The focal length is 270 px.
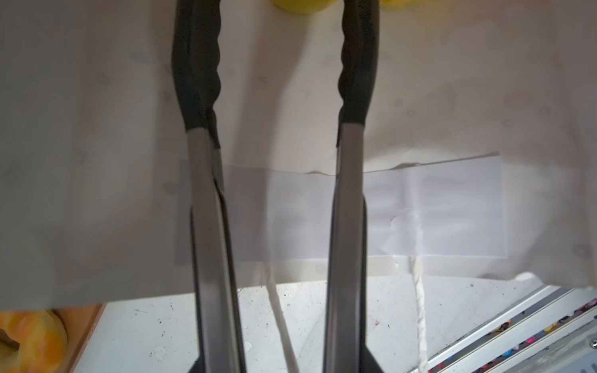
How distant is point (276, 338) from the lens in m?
0.25

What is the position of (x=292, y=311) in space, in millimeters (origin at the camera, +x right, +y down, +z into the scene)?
(-6, 109, 245)

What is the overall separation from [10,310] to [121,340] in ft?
0.29

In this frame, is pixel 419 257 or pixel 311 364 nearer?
pixel 419 257

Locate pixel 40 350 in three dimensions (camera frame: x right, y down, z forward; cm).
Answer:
(-22.4, 13.3, 21.8)

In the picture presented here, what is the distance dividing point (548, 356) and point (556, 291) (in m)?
0.07

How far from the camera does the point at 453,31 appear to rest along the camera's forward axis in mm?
195

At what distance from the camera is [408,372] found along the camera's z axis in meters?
0.27

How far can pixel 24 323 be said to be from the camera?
0.21m

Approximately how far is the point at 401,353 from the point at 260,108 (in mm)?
248

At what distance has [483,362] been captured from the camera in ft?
0.88

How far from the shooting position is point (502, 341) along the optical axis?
0.867 feet

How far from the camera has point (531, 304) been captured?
0.25 metres

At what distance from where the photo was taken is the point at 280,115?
20.3cm

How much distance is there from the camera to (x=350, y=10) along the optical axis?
0.09 metres

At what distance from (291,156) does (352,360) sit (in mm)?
163

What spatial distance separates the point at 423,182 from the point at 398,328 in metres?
0.13

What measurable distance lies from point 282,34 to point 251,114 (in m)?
0.06

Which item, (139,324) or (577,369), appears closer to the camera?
(139,324)

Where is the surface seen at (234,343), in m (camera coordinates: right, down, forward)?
(-0.015, 0.034, 0.060)
